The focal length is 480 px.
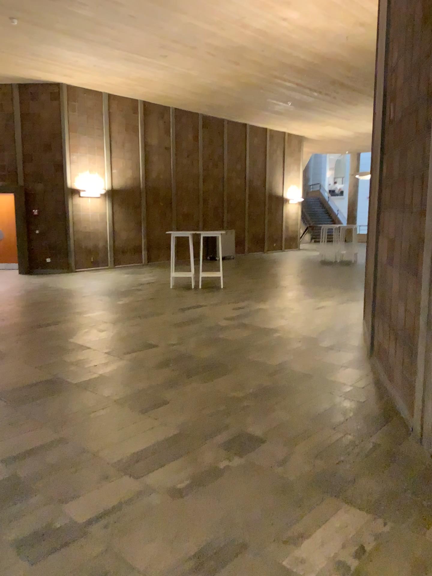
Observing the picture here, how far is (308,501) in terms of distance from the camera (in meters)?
2.57

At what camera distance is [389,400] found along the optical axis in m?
3.91

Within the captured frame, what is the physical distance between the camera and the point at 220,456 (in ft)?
10.0

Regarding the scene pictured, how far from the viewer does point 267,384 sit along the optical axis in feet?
14.1

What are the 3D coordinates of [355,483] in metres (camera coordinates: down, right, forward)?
(1.13, 0.79, 2.74)

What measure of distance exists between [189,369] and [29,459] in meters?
1.91

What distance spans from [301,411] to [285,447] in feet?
2.00

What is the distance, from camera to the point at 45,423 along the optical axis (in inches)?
138

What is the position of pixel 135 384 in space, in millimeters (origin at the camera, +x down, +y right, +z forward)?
(873, -727, 4254)

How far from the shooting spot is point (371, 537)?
90.2 inches

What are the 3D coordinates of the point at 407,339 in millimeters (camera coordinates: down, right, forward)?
(413, 1472, 3709)

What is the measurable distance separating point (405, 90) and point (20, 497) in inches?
151

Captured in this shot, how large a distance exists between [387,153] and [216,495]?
9.66 ft

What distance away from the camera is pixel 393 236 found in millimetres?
4078

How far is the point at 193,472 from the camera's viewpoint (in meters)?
2.87

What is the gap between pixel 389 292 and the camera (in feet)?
13.8

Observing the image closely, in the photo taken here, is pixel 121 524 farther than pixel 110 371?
No

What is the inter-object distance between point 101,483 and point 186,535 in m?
0.67

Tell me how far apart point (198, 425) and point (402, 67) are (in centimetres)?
310
